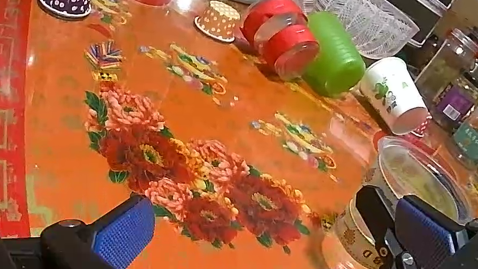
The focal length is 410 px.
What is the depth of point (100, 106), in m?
0.240
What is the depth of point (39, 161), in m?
0.180
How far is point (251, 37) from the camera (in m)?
0.425
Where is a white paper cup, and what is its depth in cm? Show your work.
Location: (387, 85)
Opposite edges: (375, 63), (410, 131)
Size in pixels = √((410 − 375)² + (131 − 63)²) = 76 px
True size ≈ 9.3 cm
Depth = focal length × true size ÷ size in pixels = 410 × 9.3 ÷ 76 = 50.2 cm
